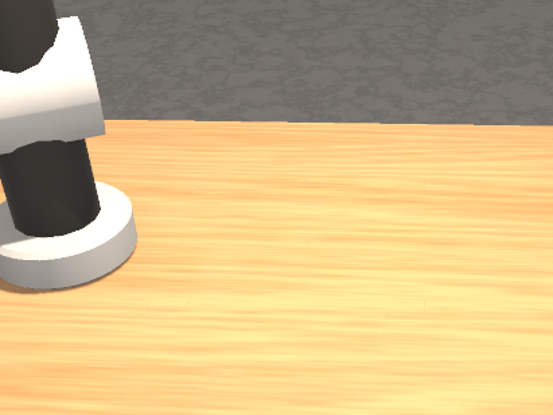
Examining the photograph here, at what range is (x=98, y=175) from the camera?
826 millimetres

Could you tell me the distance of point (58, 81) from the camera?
0.613m

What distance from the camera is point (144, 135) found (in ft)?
2.919

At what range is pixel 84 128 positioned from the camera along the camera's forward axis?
0.638 m

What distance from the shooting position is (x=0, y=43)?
59.5cm

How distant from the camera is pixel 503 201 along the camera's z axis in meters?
0.741

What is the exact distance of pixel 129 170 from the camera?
2.726 ft

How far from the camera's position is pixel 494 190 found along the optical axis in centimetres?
75.7
